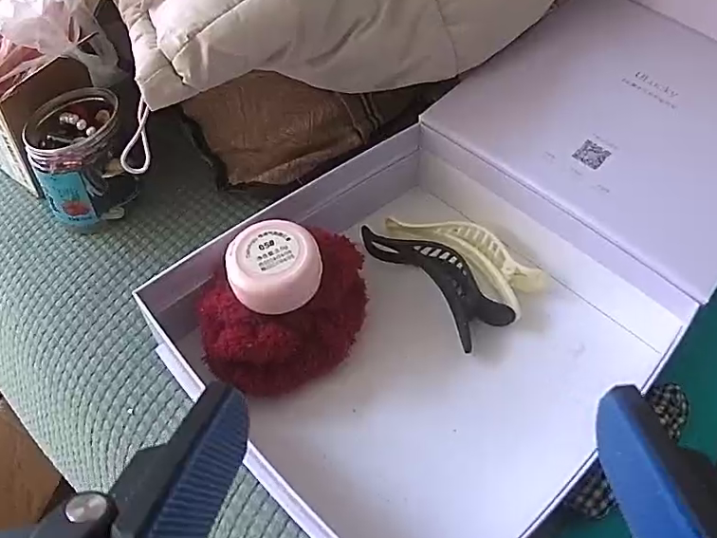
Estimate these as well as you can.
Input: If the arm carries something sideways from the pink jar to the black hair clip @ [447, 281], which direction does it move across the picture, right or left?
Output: right
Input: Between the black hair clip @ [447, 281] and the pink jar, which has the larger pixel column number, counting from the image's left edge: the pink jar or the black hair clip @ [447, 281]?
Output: the black hair clip
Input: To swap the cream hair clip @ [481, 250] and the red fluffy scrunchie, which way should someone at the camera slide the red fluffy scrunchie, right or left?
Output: right
